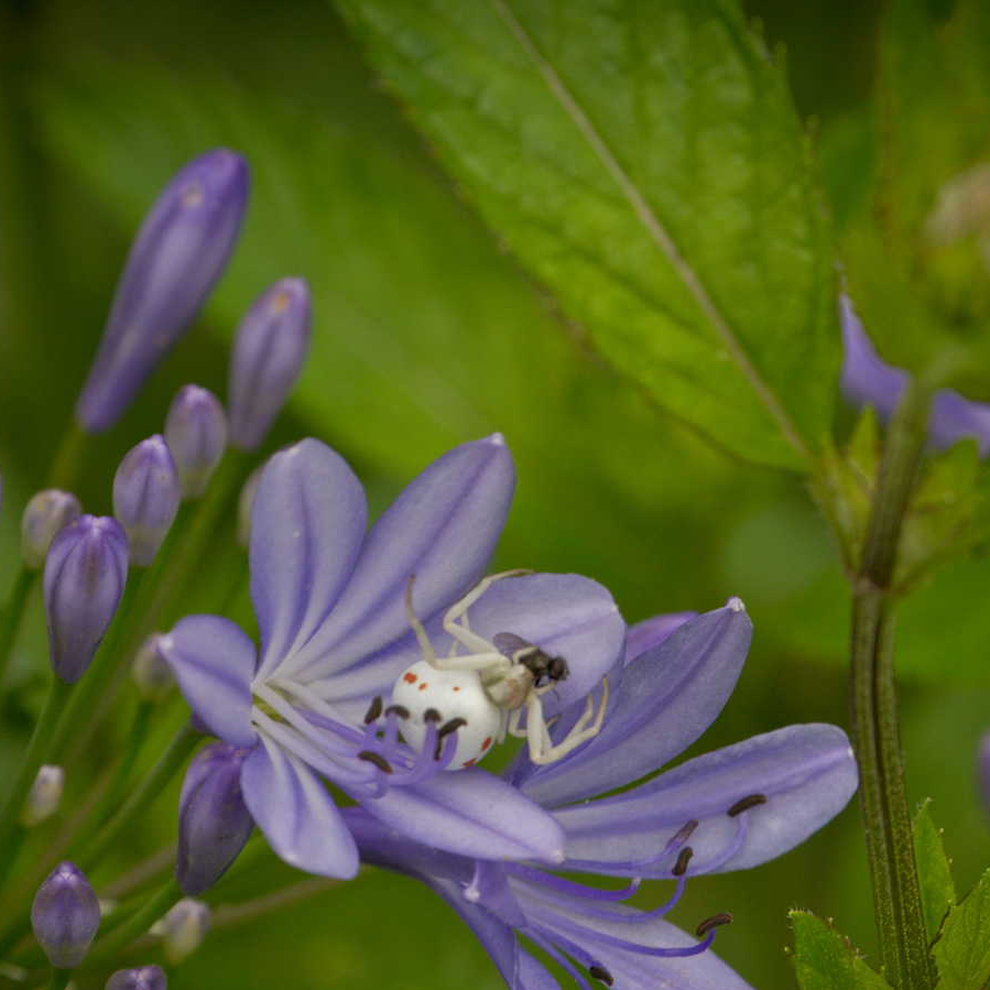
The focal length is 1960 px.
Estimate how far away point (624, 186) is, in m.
0.166
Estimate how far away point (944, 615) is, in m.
0.207
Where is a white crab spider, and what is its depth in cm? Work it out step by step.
Location: (483, 692)
Edges: (413, 665), (598, 731)
Apparent span = √((598 − 413)² + (731 − 665)²) = 196 px
Physical span ≈ 1.5 cm
Depth = focal length × physical span / apparent span = 1960 × 1.5 / 196 = 15.0 cm
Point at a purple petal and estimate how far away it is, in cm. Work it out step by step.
Location: (710, 795)
Edges: (564, 849), (853, 767)
Apparent span = √((853 − 564)² + (849 − 767)²) = 300 px
Physical span ≈ 2.4 cm
Depth = focal length × physical span / apparent span = 1960 × 2.4 / 300 = 15.7 cm
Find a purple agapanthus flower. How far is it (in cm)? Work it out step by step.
Location: (639, 836)
Edges: (497, 968), (828, 726)
Apparent span = √((828 − 497)² + (968 − 726)²) = 410 px
Physical span ≈ 3.2 cm
Depth = focal length × physical span / apparent span = 1960 × 3.2 / 410 = 15.3 cm
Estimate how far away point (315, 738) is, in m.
0.154
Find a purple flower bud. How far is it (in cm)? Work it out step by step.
Location: (164, 281)
Edges: (89, 431), (232, 152)
Apparent span = √((232 − 89)² + (431 − 152)²) = 314 px
Physical span ≈ 2.9 cm
Depth = focal length × physical span / apparent span = 1960 × 2.9 / 314 = 18.1 cm
